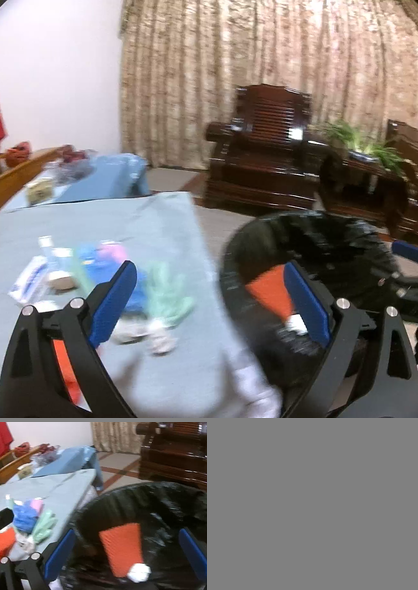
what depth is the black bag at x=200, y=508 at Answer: Roughly 222mm
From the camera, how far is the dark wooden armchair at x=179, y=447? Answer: Roughly 1097mm
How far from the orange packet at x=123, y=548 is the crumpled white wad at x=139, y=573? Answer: Roughly 84mm
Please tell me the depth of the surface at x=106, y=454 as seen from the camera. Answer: Roughly 2389mm
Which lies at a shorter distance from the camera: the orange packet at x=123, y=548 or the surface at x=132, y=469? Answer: The orange packet at x=123, y=548
